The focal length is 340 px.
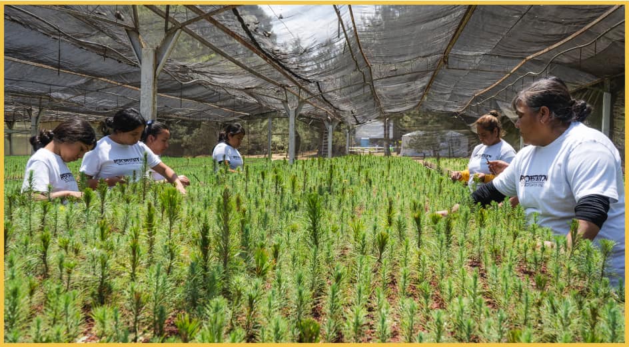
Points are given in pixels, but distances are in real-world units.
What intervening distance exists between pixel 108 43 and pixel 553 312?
9.31 metres

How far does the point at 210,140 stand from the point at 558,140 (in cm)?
3041

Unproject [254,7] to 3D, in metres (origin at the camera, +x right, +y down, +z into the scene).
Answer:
(-1.02, -2.84, 5.78)

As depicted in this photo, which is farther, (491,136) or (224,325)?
(491,136)

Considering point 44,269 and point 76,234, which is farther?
point 76,234

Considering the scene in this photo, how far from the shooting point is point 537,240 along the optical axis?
5.69 ft

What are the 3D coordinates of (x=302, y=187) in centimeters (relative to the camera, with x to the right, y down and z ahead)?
(-14, 16, 375)

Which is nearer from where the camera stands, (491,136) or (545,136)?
(545,136)

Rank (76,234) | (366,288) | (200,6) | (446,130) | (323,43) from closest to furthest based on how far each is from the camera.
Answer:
(366,288)
(76,234)
(200,6)
(323,43)
(446,130)

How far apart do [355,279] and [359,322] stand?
0.43 m

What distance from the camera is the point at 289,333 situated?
100 cm

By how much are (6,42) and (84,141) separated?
798 cm

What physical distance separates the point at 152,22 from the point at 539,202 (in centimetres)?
627

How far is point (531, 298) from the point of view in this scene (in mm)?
1122

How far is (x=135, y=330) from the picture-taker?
98 centimetres

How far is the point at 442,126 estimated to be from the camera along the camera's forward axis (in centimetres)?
3172

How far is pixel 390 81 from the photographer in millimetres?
12641

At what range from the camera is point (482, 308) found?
3.55 feet

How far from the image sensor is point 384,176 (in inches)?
219

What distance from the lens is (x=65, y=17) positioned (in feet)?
21.1

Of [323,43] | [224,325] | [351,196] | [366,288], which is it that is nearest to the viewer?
[224,325]

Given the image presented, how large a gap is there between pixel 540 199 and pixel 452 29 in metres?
6.62

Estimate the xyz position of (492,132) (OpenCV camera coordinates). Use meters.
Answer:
(2.28, -0.53, 4.31)
